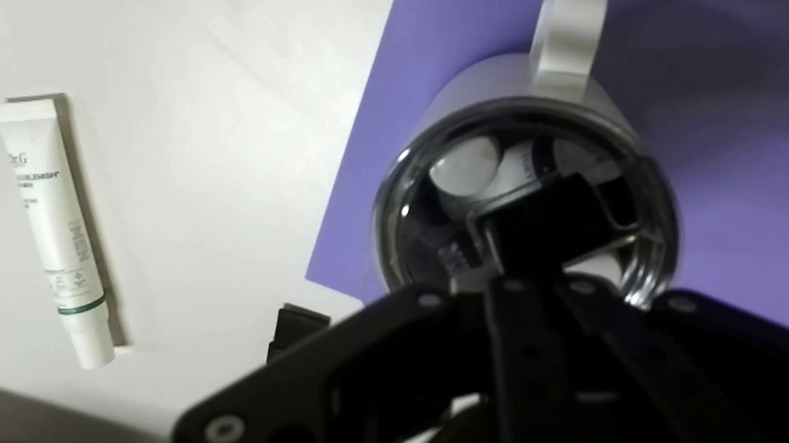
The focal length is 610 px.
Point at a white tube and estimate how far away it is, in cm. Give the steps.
Pixel: (27, 120)
Edge pixels: (22, 102), (105, 363)
Size in the image = √((105 - 22)² + (363 - 102)²) = 274 px
Actual size ≈ 14.1 cm
Distance from the camera = focal length × actual size / size in the image = 610 × 14.1 / 274 = 31.4 cm
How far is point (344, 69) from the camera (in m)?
0.263
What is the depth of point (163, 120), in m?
0.287
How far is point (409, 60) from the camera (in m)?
0.257
